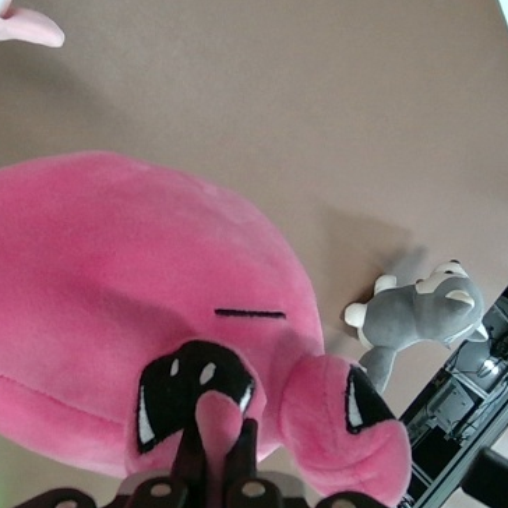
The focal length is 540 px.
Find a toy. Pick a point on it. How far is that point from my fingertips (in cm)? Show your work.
Where the fingertips would meet: pixel (220, 470), depth ~ 16.4 cm
Toy: pixel (83, 286), depth ~ 19.4 cm
Forward = object depth - fingertip depth = 19.4 - 16.4 = 3.0 cm
Right of the fingertips ~ -5.1 cm
Down from the fingertips ~ -5.5 cm
Distance = sqrt(forward**2 + right**2 + down**2) = sqrt(3.0**2 + (-5.1)**2 + (-5.5)**2) = 8.1 cm
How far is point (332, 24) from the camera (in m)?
0.610
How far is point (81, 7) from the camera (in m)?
0.461
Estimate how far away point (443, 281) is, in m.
0.845
